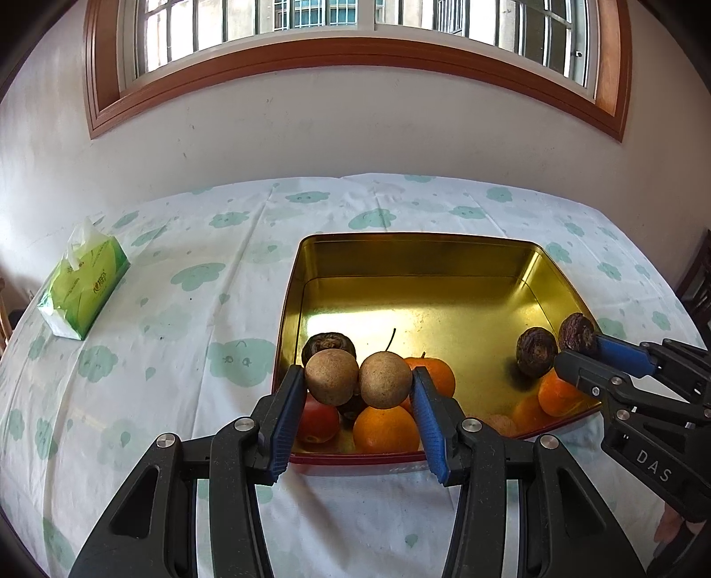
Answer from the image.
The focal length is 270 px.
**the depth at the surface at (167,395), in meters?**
0.166

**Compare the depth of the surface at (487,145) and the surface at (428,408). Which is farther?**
surface at (487,145)

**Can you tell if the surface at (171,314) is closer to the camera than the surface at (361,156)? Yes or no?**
Yes.

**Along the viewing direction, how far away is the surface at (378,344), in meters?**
0.209

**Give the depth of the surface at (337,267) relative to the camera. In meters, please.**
0.250

